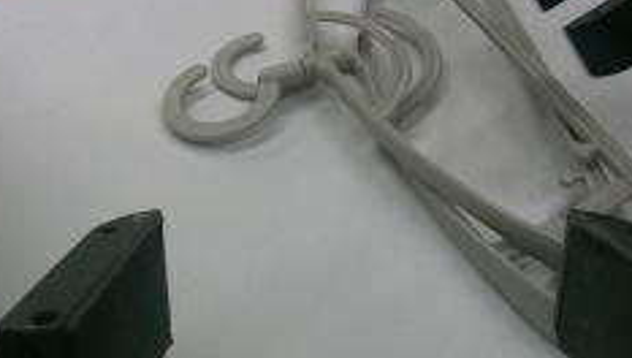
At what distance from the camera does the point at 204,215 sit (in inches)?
10.64

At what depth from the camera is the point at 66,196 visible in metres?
0.28

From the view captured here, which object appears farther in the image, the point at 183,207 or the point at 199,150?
the point at 199,150

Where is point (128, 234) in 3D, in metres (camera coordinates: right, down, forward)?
(-0.028, 0.008, 0.089)

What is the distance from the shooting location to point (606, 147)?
0.30 metres

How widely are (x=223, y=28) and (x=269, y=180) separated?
0.15 m

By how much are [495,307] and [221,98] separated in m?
0.19

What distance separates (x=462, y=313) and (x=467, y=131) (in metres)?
0.12

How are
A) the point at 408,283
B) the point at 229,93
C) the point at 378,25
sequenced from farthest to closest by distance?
1. the point at 378,25
2. the point at 229,93
3. the point at 408,283

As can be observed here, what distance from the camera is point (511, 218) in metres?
0.26

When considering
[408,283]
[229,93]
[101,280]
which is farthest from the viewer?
[229,93]

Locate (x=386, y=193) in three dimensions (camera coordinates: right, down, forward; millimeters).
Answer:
(34, 7, 284)

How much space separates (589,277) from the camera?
0.09 metres

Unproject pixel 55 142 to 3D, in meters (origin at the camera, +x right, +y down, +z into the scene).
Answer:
(-0.135, -0.019, 0.306)

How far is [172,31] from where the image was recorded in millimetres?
391

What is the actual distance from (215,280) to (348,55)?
6.99 inches

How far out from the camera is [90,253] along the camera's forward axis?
0.08 m

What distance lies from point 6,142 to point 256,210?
139mm

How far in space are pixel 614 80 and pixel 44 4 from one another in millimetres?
379

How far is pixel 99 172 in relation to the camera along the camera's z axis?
0.29 m

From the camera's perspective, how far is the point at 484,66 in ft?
1.21

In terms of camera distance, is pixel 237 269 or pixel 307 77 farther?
pixel 307 77
